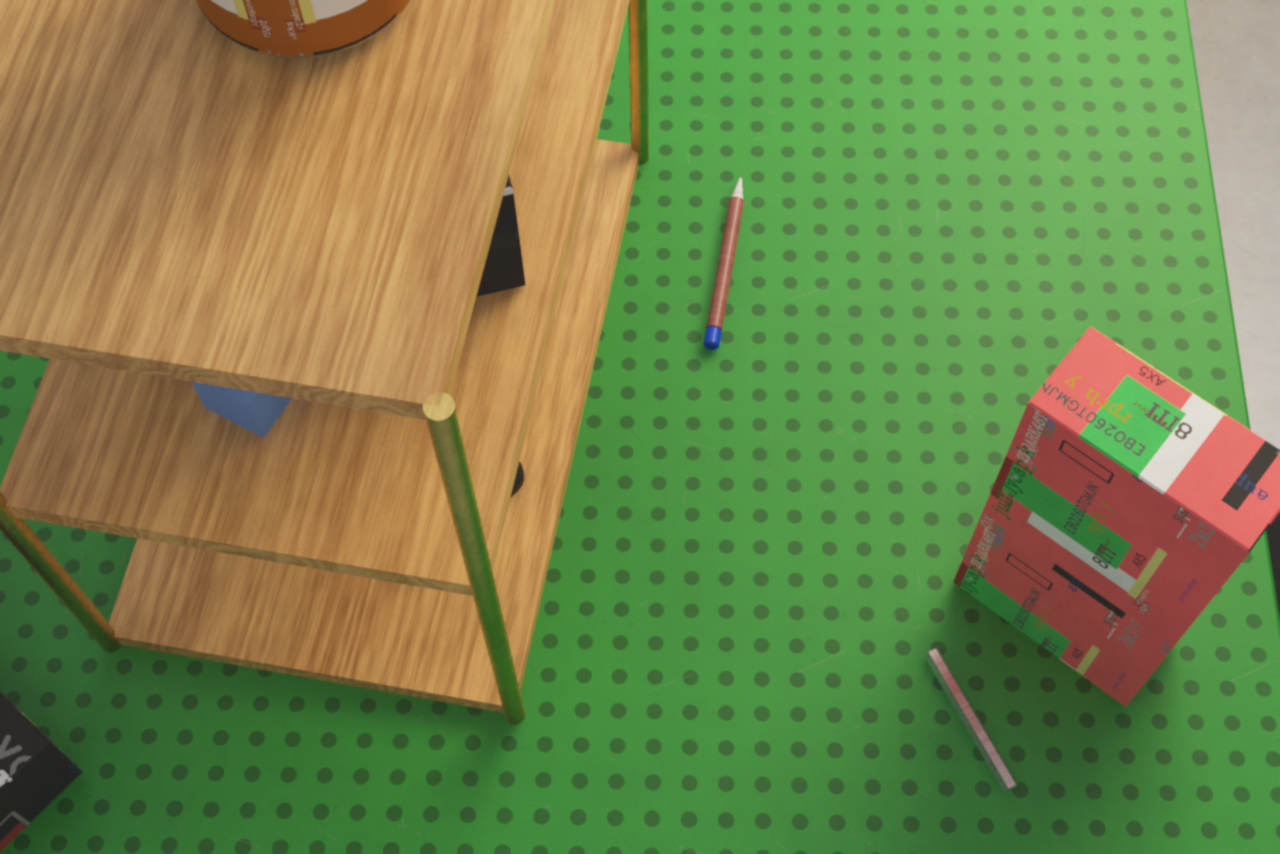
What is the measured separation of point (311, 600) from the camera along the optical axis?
765mm

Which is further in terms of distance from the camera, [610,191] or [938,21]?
[938,21]

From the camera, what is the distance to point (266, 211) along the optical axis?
51.9 cm

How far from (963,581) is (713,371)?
0.156 meters

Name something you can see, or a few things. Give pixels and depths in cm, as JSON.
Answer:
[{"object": "box", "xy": [1118, 515], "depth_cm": 63.4}]

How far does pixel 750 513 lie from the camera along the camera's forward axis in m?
0.793

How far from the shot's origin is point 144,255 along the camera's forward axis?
512 millimetres

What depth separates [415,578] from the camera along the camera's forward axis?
62.0cm

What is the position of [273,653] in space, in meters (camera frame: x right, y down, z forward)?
(-0.160, 0.099, 0.754)

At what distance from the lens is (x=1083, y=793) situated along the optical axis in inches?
28.88

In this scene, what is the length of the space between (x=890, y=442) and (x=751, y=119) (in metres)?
0.195

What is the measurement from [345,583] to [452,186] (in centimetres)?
29.4

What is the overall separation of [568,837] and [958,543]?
0.722 feet

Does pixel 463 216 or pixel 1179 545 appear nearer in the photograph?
pixel 463 216

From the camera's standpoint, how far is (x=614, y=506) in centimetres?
79.5

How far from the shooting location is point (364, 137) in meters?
0.531

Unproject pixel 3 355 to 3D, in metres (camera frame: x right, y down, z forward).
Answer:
(-0.307, -0.035, 0.834)

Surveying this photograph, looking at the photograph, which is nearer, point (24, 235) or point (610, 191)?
point (24, 235)
